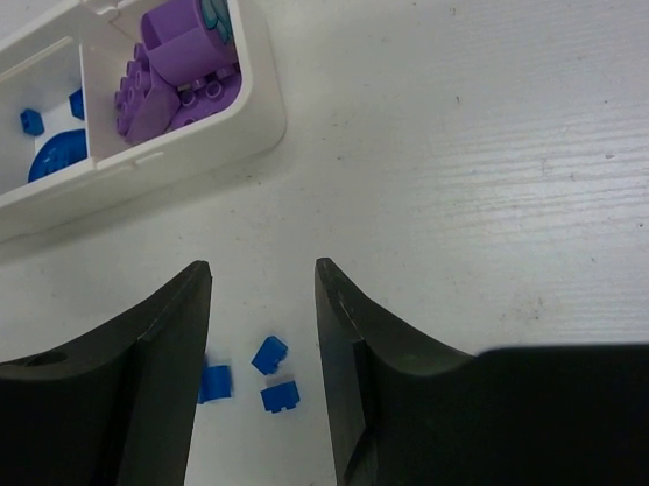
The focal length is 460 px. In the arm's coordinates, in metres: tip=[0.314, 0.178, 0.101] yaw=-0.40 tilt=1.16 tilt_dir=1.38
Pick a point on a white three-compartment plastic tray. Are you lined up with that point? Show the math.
White three-compartment plastic tray: pixel (78, 46)
Going straight down, the gripper lands at: (340, 284)
Error right in the picture ≈ -0.134 m
Error up in the picture ≈ 0.137 m
Picture right, in the arm's axes = (cos(yaw), sin(yaw)) = (cos(-0.40), sin(-0.40)) = (0.921, -0.389)
Picture up, in the arm's axes = (-sin(yaw), cos(yaw)) = (0.389, 0.921)
Move = error right × picture right + error up × picture up = -0.134 × (0.921, -0.389) + 0.137 × (0.389, 0.921) = (-0.070, 0.178) m
New position = tip + move = (0.314, 0.178) + (-0.070, 0.178) = (0.244, 0.356) m
Distance to move = √((-0.070)² + 0.178²) = 0.191 m
Lined up (within 0.02 m)? 0.191 ≥ 0.02, so no
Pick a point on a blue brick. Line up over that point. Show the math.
Blue brick: pixel (267, 360)
Going straight down, the gripper lands at: (340, 284)
Error right in the picture ≈ -0.036 m
Error up in the picture ≈ -0.036 m
Picture right, in the arm's axes = (cos(yaw), sin(yaw)) = (cos(-0.40), sin(-0.40)) = (0.921, -0.389)
Picture up, in the arm's axes = (-sin(yaw), cos(yaw)) = (0.389, 0.921)
Move = error right × picture right + error up × picture up = -0.036 × (0.921, -0.389) + (-0.036) × (0.389, 0.921) = (-0.047, -0.019) m
New position = tip + move = (0.314, 0.178) + (-0.047, -0.019) = (0.267, 0.159) m
Distance to move = √((-0.047)² + (-0.019)²) = 0.051 m
Already lined up (within 0.02 m)? 0.051 ≥ 0.02, so no
